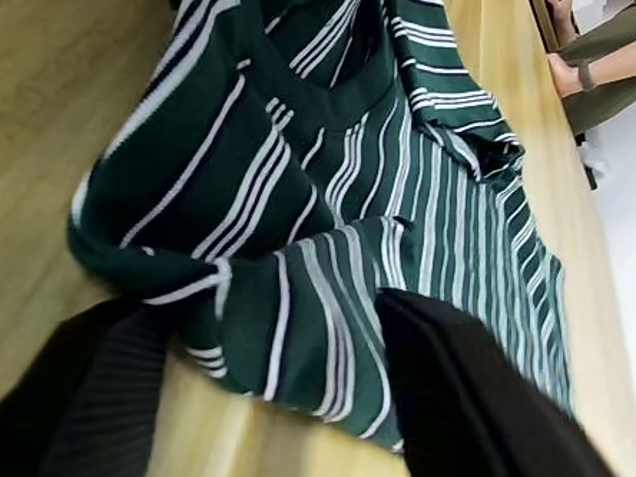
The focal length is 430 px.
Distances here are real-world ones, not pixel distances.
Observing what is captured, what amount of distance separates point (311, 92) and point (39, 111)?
0.334 feet

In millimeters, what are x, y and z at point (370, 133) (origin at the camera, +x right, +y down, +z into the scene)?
(22, -45, 192)

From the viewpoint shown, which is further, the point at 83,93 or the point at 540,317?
the point at 540,317

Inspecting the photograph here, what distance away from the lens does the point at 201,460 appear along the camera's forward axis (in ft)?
0.328

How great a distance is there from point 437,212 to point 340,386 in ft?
0.424

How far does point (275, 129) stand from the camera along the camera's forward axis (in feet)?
0.419

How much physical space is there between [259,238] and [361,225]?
5.8cm

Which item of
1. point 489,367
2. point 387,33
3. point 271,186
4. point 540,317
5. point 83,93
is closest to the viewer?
point 489,367

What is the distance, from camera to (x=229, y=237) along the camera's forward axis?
111 millimetres

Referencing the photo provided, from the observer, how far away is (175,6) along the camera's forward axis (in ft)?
0.407

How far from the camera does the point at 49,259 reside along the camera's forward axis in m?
0.083

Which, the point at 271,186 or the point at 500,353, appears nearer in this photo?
the point at 500,353

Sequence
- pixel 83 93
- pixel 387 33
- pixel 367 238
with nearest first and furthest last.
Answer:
pixel 83 93
pixel 367 238
pixel 387 33

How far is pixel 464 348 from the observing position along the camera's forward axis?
0.070 meters

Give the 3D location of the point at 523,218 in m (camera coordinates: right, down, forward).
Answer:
(0.150, -0.014, 0.337)

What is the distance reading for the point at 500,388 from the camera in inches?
2.47

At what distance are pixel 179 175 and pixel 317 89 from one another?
0.290ft

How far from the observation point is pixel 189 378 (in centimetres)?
10.0

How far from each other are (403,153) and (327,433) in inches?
5.26

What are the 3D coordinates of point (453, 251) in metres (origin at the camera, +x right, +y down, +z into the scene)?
(0.070, 0.007, 0.235)

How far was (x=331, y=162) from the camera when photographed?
0.167 m

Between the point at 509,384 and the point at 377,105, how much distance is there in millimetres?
161

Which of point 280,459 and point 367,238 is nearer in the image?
point 280,459
